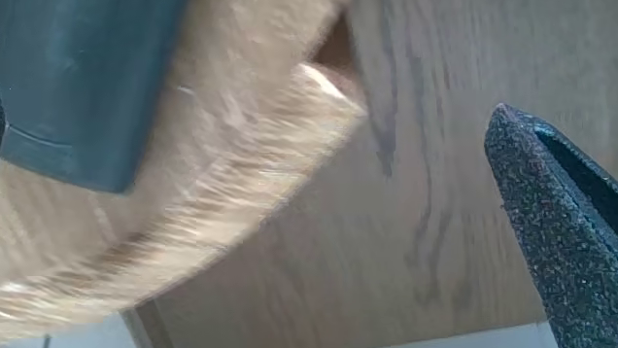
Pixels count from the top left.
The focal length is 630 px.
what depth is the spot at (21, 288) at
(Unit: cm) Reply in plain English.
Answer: From the lens, the spot at (21, 288) is about 20.7 cm away.
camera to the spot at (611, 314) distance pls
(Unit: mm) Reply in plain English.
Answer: From the lens, the spot at (611, 314) is about 94 mm away.
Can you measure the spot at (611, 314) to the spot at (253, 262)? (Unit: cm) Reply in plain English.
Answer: Going straight from the spot at (611, 314) to the spot at (253, 262) covers 79.3 cm.
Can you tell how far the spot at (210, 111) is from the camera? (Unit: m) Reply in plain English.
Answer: The spot at (210, 111) lies at roughly 0.173 m from the camera.
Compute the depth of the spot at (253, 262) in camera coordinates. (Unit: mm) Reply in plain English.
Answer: From where the picture was taken, the spot at (253, 262) is about 871 mm away.
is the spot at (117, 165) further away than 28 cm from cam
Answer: no
